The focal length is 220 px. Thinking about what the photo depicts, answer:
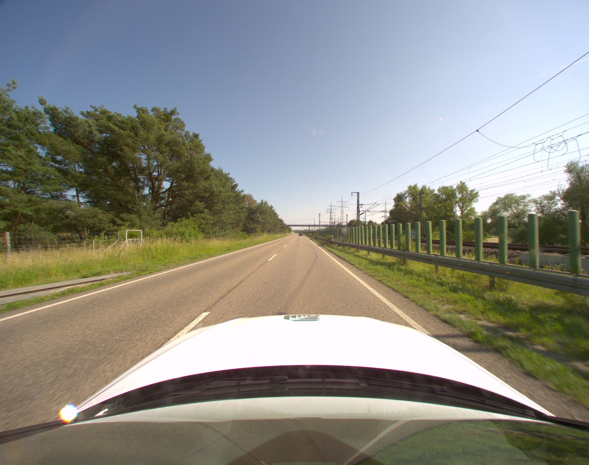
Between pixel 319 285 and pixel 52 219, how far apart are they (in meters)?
23.8

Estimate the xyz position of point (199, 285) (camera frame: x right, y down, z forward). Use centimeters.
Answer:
(-298, 161, 663)

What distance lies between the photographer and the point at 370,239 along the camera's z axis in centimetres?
1351

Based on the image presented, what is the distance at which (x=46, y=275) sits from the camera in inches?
294

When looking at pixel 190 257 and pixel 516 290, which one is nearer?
pixel 516 290

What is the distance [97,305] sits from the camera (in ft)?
16.0

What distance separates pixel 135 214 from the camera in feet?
71.4

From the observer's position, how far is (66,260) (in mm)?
8369

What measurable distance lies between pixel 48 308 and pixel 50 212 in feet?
61.7

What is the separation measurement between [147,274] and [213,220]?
2188cm

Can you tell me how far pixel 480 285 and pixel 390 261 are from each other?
15.3 ft

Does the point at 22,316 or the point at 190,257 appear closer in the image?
the point at 22,316

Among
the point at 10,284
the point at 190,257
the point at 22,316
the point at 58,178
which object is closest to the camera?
the point at 22,316

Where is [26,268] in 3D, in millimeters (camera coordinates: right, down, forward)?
(-8636, 1180, 6988)

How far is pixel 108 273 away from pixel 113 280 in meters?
1.95

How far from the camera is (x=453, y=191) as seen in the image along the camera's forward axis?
181 feet

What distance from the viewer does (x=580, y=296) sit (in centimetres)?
418

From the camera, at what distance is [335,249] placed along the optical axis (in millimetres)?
17926

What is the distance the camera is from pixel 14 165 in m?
15.4

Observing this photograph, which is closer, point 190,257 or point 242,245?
point 190,257

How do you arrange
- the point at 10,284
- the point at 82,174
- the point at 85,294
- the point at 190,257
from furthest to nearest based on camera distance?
the point at 82,174 > the point at 190,257 > the point at 10,284 > the point at 85,294

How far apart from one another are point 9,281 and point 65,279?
3.79ft

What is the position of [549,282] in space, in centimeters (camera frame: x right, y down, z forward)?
(494, 100, 433)
